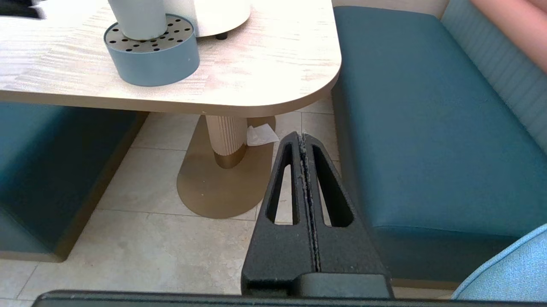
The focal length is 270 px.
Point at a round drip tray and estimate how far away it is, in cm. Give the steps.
Pixel: (154, 62)
Edges: (112, 58), (196, 44)
Apparent size = √((196 - 112)² + (58 - 44)²) = 85 px
Actual size ≈ 11.0 cm
Distance = focal length · actual size / apparent size = 270 · 11.0 / 85 = 34.9 cm
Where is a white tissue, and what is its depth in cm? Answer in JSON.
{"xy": [261, 134], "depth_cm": 127.9}
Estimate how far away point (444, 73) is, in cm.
91.6
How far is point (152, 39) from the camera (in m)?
0.370
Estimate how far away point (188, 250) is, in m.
0.955
